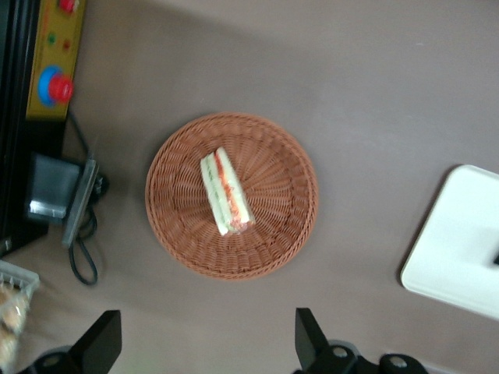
Q: Does the width of the basket at pixel x=175, y=234 exceed 20 cm?
A. No
B. Yes
A: B
Q: Going from the basket at pixel x=175, y=234 to the sandwich at pixel x=226, y=192, what are the camera-frame left/right, up/down and forward/back distances?
A. right by 9.8 cm, then up by 7.7 cm, then back by 7.4 cm
B. left by 9.8 cm, then down by 7.7 cm, then back by 7.4 cm
C. right by 9.8 cm, then down by 7.7 cm, then back by 7.4 cm
D. left by 9.8 cm, then up by 7.7 cm, then back by 7.4 cm
A: A
